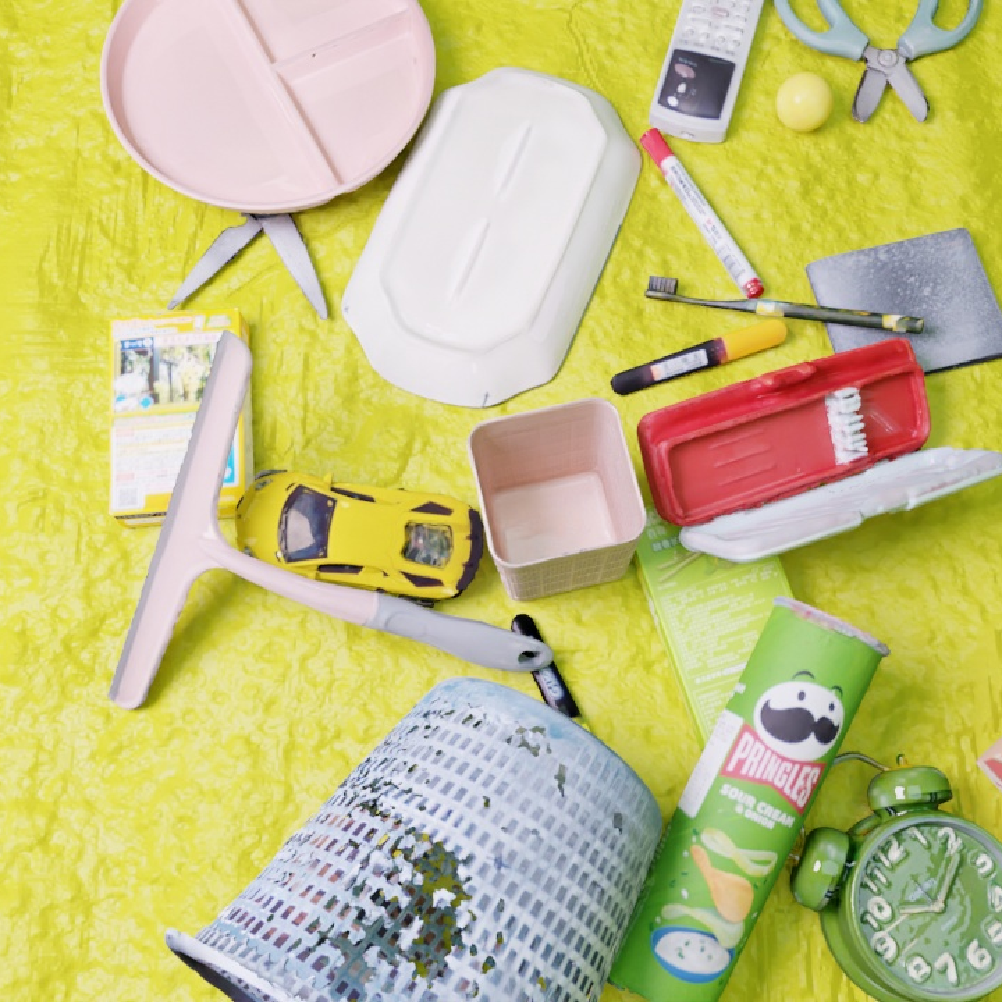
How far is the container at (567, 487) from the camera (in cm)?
77.0
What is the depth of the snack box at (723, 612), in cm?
79.5
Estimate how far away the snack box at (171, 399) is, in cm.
83.1
